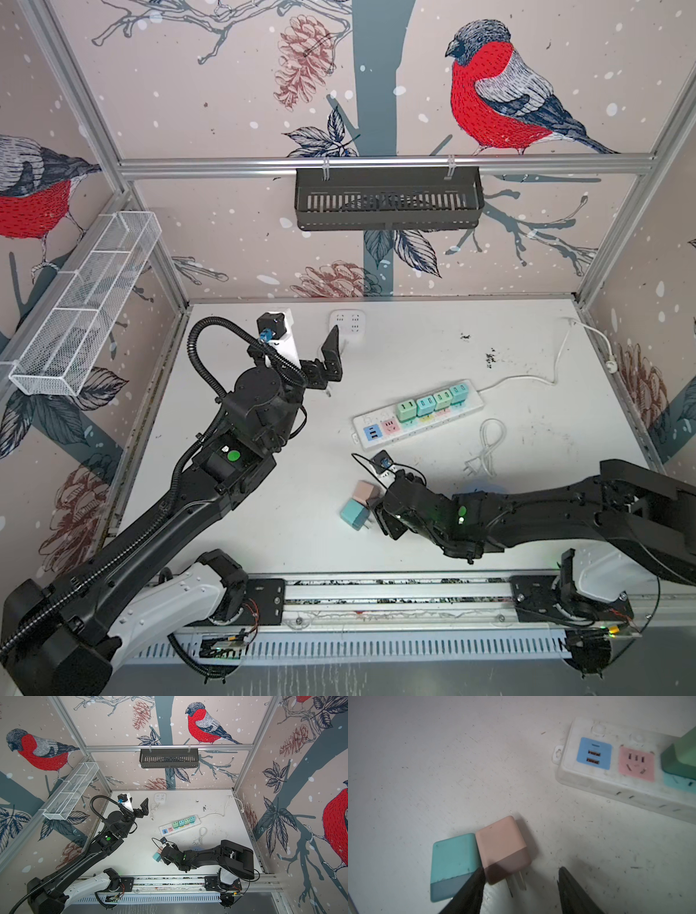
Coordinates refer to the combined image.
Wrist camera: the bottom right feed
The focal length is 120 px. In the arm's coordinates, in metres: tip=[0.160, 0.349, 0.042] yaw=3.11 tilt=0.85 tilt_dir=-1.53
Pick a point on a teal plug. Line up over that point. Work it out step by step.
Teal plug: at (453, 862)
Spot straight below the gripper: (521, 871)
Gap right in the picture ~ -0.057 m
Gap up in the picture ~ 0.007 m
Picture right, in the arm's axes = (cos(yaw), sin(yaw)) = (cos(3.11), sin(3.11)) = (-1.000, 0.032)
Picture up, in the arm's axes = (-sin(yaw), cos(yaw)) = (-0.032, -1.000)
Move = gap right * picture right + gap up * picture up = -0.057 * (-1.000, 0.032) + 0.007 * (-0.032, -1.000) = (0.057, -0.009) m
Goal = tip + move = (0.160, 0.349) + (0.057, -0.009) = (0.217, 0.340) m
Distance to move = sqrt(0.057**2 + (-0.009)**2) = 0.058 m
Lined up before the move (within 0.02 m)? 0.058 >= 0.02, so no
